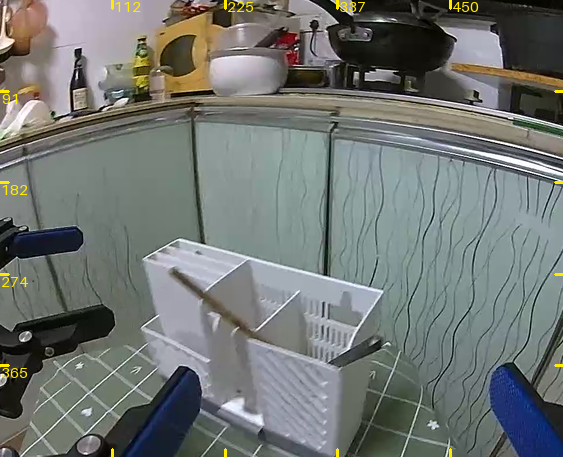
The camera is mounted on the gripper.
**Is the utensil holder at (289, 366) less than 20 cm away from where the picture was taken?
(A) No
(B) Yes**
A

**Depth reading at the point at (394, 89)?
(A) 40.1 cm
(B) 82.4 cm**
B

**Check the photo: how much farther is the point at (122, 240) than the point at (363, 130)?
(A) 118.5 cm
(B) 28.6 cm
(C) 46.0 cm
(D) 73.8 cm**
B

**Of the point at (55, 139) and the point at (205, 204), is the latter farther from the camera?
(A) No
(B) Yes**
B

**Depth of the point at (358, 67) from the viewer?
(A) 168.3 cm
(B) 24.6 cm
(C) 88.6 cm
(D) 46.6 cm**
C

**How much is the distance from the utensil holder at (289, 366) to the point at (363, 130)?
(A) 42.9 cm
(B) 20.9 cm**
A

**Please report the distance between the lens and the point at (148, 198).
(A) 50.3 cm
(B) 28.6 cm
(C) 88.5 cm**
C

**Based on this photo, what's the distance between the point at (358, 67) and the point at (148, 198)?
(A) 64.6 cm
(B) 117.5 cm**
A

